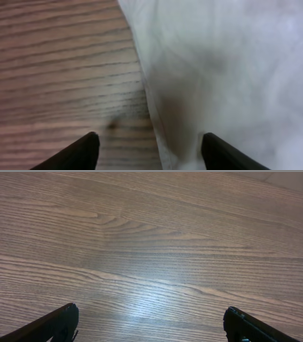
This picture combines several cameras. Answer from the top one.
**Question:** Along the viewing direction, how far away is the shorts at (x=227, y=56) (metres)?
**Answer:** I'd say 0.128 m.

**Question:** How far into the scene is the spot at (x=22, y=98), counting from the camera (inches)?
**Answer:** Roughly 5.2 in from the viewpoint.

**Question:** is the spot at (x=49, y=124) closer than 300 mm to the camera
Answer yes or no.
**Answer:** yes

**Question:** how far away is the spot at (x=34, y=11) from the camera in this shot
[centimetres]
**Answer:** The depth is 13.5 cm.

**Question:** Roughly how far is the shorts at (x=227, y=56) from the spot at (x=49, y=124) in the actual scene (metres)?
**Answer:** About 0.162 m, straight-line.

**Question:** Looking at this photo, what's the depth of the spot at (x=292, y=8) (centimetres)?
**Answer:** The camera is 12.6 cm from the spot at (x=292, y=8).

